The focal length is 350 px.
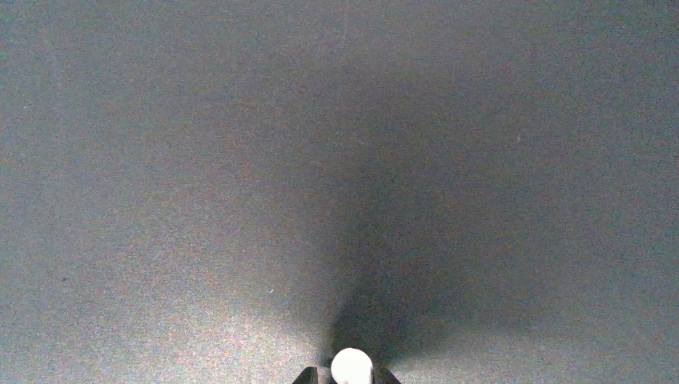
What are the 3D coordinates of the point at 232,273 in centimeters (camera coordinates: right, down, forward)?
(-3.5, 2.7, 11.8)

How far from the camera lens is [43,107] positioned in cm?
12.2

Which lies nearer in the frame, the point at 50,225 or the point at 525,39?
the point at 525,39

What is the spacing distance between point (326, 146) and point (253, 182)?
0.089 feet

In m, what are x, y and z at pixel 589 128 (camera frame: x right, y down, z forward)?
(0.077, -0.020, 0.103)

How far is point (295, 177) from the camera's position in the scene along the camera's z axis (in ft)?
0.373

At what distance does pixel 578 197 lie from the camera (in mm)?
105

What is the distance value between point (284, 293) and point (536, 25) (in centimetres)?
11.5

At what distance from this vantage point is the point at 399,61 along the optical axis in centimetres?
10.8

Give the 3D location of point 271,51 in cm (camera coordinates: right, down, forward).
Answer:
(-2.1, -4.6, 11.2)

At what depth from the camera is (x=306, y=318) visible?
0.116 m

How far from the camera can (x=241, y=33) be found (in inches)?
4.43

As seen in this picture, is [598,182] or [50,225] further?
[50,225]

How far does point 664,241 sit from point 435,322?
72 millimetres

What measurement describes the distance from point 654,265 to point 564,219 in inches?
1.16

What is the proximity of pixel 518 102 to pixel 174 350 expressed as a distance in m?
0.141

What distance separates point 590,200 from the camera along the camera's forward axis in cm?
10.5

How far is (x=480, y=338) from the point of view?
0.362ft

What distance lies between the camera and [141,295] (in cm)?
12.2

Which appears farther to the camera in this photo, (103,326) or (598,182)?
(103,326)

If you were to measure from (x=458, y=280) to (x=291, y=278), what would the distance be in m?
0.054
